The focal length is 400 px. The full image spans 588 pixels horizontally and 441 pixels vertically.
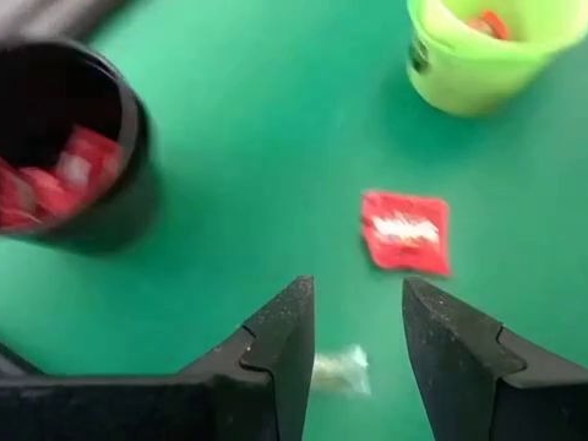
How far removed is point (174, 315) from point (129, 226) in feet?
0.271

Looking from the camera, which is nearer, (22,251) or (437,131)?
(22,251)

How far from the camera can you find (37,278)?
0.352 metres

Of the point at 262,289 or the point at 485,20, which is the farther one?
the point at 485,20

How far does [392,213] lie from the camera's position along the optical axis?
0.358 meters

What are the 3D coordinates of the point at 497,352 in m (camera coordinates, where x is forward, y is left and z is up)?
(0.063, -0.034, -0.022)

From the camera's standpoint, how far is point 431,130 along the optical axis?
397mm

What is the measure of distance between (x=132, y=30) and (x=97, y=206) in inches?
10.50

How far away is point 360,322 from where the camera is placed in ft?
1.099

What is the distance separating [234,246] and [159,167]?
0.356 ft

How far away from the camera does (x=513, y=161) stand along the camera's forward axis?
0.385m

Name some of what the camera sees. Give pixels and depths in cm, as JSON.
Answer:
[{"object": "flat red packet", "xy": [406, 230], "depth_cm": 35.1}]

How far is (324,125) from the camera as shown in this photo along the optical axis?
0.400m

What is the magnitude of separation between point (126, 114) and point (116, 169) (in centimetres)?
4.0

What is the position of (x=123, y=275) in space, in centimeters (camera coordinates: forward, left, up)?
(35.2, 14.6, -4.7)

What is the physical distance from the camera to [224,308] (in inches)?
13.45

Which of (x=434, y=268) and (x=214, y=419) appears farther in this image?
(x=434, y=268)

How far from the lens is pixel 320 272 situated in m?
0.350
